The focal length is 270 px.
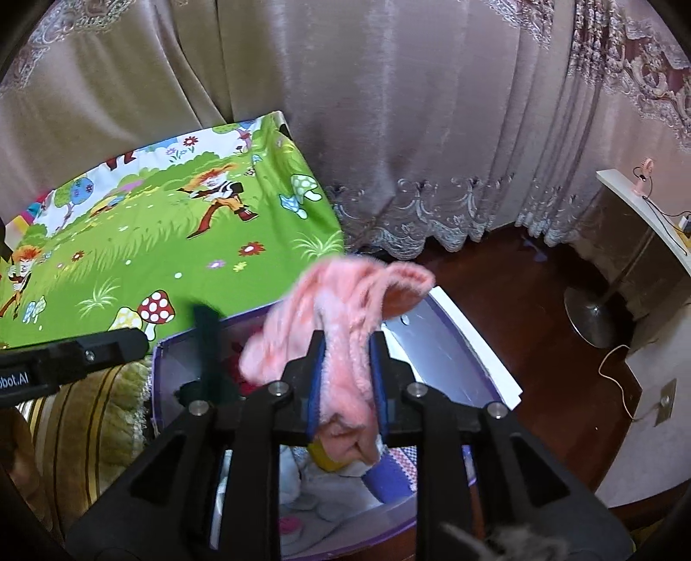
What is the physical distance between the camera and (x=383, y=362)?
0.307ft

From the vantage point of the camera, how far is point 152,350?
0.221m

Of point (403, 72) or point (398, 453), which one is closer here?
point (398, 453)

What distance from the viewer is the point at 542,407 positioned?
699 millimetres

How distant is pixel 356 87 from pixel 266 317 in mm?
588

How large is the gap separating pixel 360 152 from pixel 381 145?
0.070 meters

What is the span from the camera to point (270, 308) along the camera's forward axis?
0.880ft

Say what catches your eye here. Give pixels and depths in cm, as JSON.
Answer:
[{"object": "pink sock", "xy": [341, 310], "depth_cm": 11.8}, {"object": "green cartoon sheet", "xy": [128, 241], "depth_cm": 33.8}]

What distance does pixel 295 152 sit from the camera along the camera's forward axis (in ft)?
1.310

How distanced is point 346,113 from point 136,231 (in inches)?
21.96

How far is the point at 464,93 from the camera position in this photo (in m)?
0.599

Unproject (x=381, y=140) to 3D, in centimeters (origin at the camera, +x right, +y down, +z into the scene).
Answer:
(9.6, -37.2, 70.5)

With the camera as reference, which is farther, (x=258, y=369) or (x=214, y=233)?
(x=214, y=233)

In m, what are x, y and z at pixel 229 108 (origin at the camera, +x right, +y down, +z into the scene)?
(-0.328, -0.441, 0.580)

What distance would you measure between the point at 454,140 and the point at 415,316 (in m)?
0.662

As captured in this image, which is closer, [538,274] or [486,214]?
[486,214]

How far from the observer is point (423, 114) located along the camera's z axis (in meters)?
0.643

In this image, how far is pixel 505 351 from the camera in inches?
34.86
